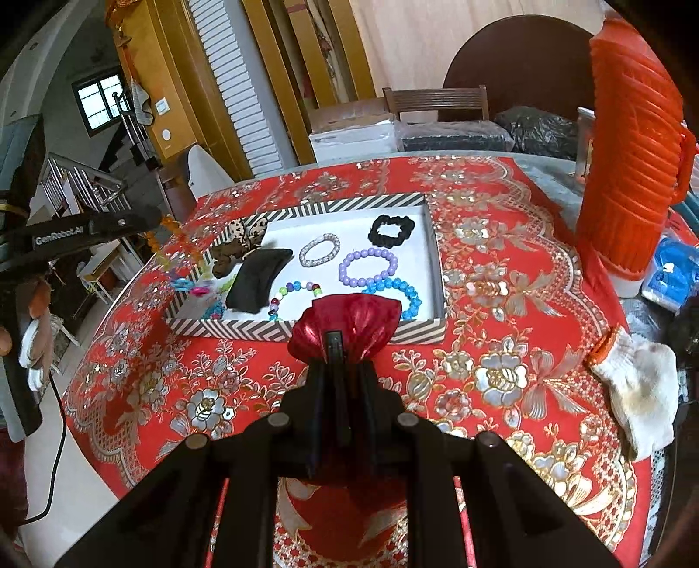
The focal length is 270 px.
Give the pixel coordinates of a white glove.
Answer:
[638, 385]

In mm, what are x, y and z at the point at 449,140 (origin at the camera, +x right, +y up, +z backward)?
(298, 423, -578)

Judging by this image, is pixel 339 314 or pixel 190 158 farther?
pixel 190 158

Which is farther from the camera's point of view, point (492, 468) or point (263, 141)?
point (263, 141)

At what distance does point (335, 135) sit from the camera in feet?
2.215

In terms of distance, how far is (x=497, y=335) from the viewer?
211 mm

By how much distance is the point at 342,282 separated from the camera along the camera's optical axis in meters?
0.304

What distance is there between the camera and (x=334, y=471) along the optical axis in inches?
3.68

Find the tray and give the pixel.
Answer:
[437, 280]

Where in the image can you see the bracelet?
(175,254)

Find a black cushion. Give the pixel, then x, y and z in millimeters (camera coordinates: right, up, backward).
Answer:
(258, 280), at (-93, 22, -304)

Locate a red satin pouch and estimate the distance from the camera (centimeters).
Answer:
(350,319), 13.1 centimeters

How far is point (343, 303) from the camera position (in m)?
0.138

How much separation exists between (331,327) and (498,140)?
2.417 feet

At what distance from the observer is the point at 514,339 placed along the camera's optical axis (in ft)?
0.664

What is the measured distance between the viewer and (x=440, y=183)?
0.436 meters

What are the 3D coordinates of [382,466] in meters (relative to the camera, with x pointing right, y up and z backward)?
(0.012, -0.045, -0.062)

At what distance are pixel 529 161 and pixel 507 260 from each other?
0.439 m

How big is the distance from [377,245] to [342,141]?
525mm

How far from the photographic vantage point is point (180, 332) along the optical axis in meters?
0.306

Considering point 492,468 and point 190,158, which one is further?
point 190,158

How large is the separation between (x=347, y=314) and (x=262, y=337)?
6.18 inches
